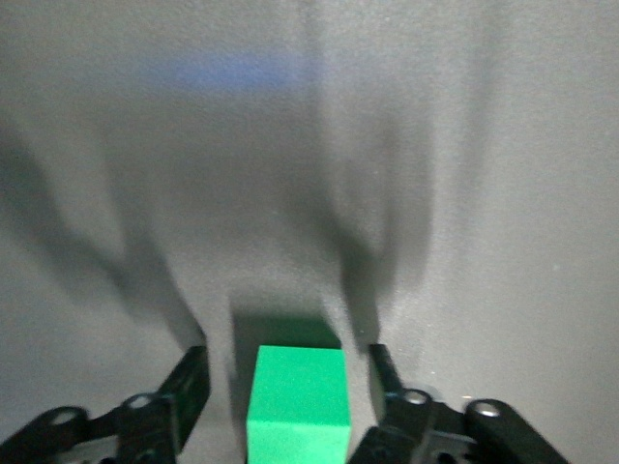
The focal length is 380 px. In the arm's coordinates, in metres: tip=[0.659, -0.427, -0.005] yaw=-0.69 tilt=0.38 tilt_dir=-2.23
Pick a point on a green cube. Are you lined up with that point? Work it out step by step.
Green cube: pixel (298, 404)
Spot straight below the gripper: (288, 377)
Error right in the image ≈ 0.005 m
Error up in the image ≈ 0.026 m, ignoring height (the point only appears below the landing spot because of the viewpoint)
Image right, in the arm's axes = (cos(yaw), sin(yaw)) = (cos(-0.69), sin(-0.69)) = (0.771, -0.637)
Image up, in the arm's axes = (-sin(yaw), cos(yaw)) = (0.637, 0.771)
Move = error right × image right + error up × image up = 0.005 × (0.771, -0.637) + 0.026 × (0.637, 0.771) = (0.020, 0.017) m
New position = tip + move = (0.659, -0.427) + (0.020, 0.017) = (0.679, -0.410) m
Distance to move = √(0.020² + 0.017²) = 0.026 m
Lined up (within 0.02 m)? 0.026 ≥ 0.02, so no
